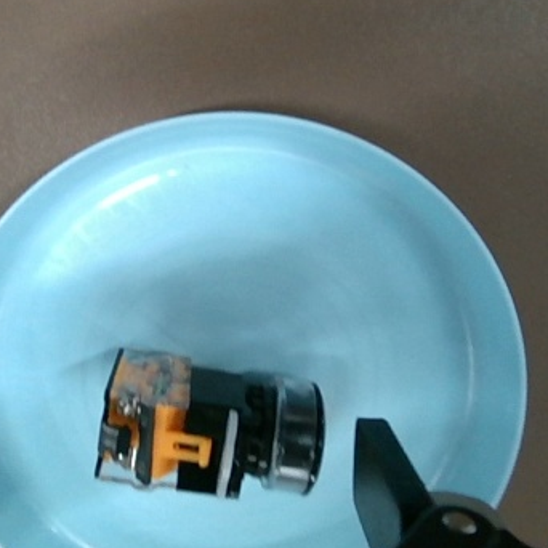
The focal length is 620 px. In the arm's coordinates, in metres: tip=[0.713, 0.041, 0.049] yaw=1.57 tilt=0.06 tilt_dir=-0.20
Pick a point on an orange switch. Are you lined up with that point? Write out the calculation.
Orange switch: at (209, 433)
Going straight down, the gripper lands at: (174, 429)
Error right in the image ≈ 0.010 m
Error up in the image ≈ -0.002 m
Image right, in the arm's axes = (cos(yaw), sin(yaw)) = (cos(1.57), sin(1.57)) = (0.001, 1.000)
Image up, in the arm's axes = (-sin(yaw), cos(yaw)) = (-1.000, 0.001)
Move = error right × image right + error up × image up = 0.010 × (0.001, 1.000) + (-0.002) × (-1.000, 0.001) = (0.002, 0.010) m
New position = tip + move = (0.713, 0.041) + (0.002, 0.010) = (0.715, 0.051) m
Distance to move = √(0.002² + 0.010²) = 0.010 m
Lined up (within 0.02 m)? 0.010 < 0.02, so yes
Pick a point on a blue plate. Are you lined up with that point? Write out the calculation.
Blue plate: at (221, 156)
Going straight down, the gripper lands at: (174, 429)
Error right in the image ≈ 0.014 m
Error up in the image ≈ 0.076 m
Image right, in the arm's axes = (cos(yaw), sin(yaw)) = (cos(1.57), sin(1.57)) = (0.001, 1.000)
Image up, in the arm's axes = (-sin(yaw), cos(yaw)) = (-1.000, 0.001)
Move = error right × image right + error up × image up = 0.014 × (0.001, 1.000) + 0.076 × (-1.000, 0.001) = (-0.076, 0.014) m
New position = tip + move = (0.713, 0.041) + (-0.076, 0.014) = (0.637, 0.055) m
Distance to move = √((-0.076)² + 0.014²) = 0.077 m
Lined up (within 0.02 m)? 0.077 ≥ 0.02, so no
